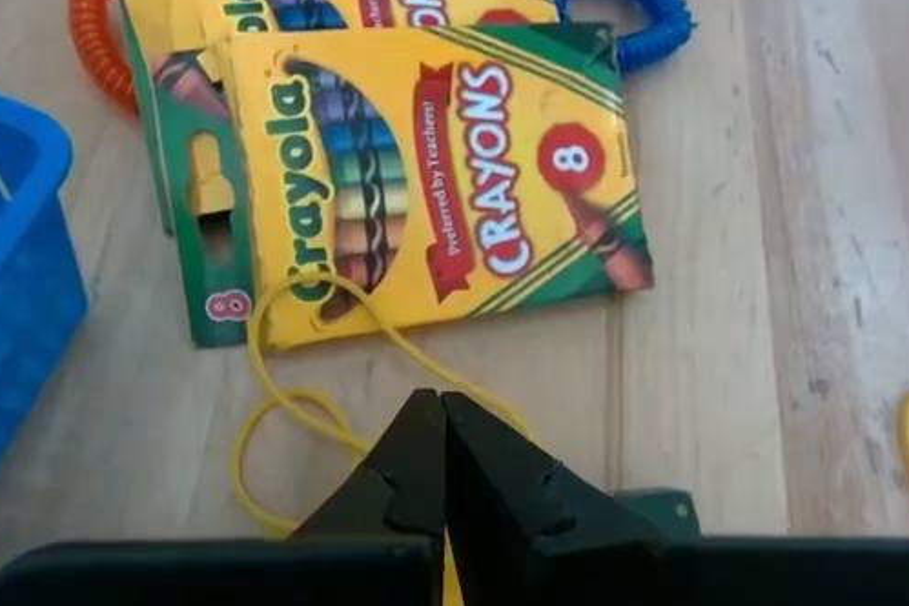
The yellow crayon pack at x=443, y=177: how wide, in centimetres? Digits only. 9.4
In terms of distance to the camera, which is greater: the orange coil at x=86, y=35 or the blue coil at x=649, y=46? blue coil
